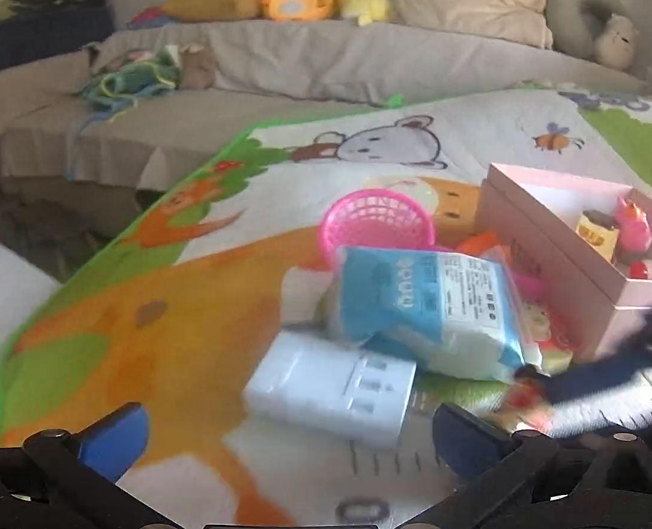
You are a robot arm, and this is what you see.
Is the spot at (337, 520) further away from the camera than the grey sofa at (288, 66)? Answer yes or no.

No.

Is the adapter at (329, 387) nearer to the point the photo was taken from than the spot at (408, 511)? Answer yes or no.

No.

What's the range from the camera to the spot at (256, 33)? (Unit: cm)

144.2

